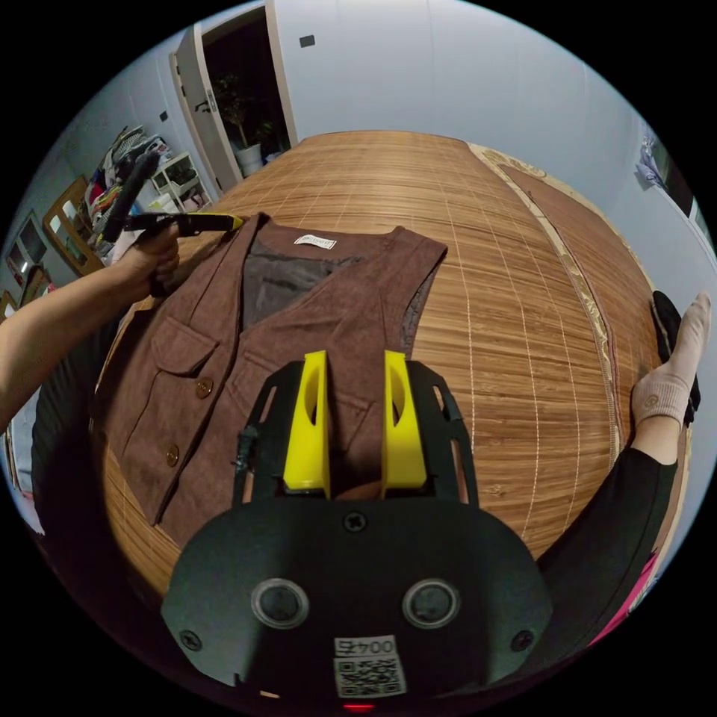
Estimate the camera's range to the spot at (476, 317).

Depth: 21.8cm.

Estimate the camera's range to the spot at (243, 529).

Depth: 4.0cm.

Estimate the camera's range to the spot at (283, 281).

Depth: 24.6cm.

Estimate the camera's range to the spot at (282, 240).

Depth: 29.0cm.

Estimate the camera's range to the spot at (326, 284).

Depth: 23.3cm.

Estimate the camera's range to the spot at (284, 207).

Depth: 34.9cm.

